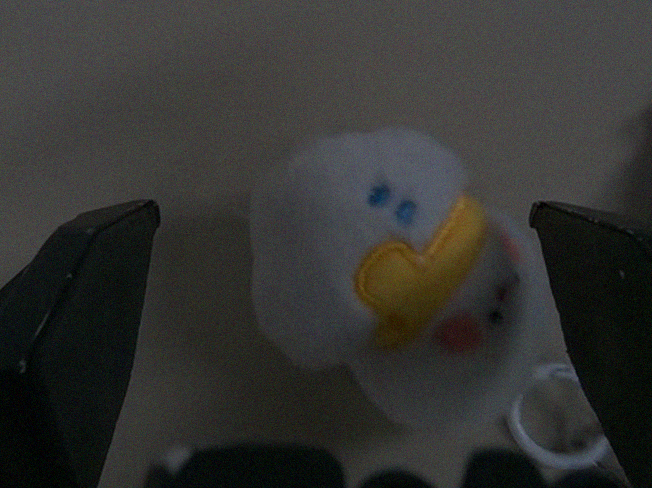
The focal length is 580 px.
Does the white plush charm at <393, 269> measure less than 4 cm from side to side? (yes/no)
No

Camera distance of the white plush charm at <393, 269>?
Looks like 10.8 cm.

